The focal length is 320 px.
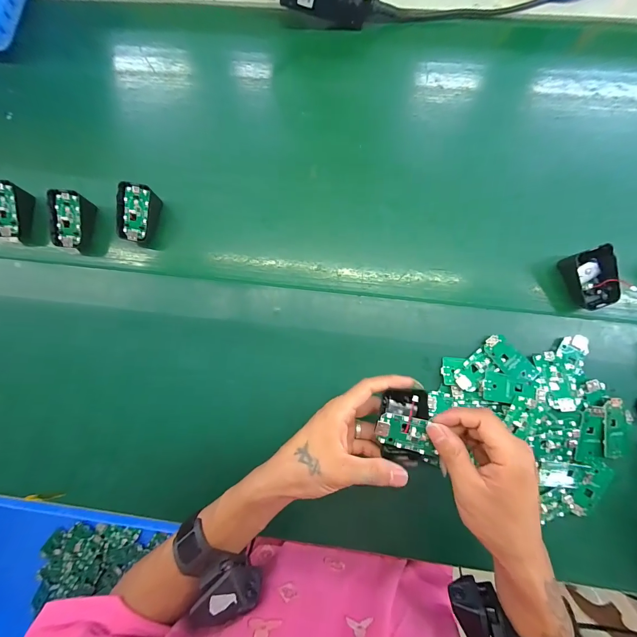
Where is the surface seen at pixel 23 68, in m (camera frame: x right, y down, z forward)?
(-0.445, -0.377, 0.486)

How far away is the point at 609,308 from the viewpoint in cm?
38.1

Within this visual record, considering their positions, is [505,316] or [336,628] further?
[505,316]

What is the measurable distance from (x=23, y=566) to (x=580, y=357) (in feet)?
4.208

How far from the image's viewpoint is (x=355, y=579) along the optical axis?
324 mm

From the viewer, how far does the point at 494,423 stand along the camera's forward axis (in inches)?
10.28

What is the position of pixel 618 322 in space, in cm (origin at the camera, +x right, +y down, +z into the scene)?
(35.4, 0.4, 38.0)

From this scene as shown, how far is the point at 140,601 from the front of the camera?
0.287 metres

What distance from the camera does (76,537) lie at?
667 millimetres

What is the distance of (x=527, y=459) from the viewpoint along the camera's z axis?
24.7 centimetres

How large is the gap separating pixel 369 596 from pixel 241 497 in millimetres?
155

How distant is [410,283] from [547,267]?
16.6 cm

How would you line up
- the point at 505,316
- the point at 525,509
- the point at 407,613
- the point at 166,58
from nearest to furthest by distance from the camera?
the point at 525,509 < the point at 407,613 < the point at 505,316 < the point at 166,58

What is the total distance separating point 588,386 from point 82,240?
25.08 inches

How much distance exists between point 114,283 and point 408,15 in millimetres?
537

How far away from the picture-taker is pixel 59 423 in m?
0.430

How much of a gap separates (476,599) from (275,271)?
392 millimetres

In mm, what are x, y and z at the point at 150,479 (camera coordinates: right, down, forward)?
(-202, 194, 388)

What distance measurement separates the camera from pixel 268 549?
1.244 feet

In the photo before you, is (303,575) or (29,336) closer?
(303,575)

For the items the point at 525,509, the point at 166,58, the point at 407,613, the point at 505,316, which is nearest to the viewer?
the point at 525,509

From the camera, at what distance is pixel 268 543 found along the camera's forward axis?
387mm

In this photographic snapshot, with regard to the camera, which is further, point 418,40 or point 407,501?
point 418,40
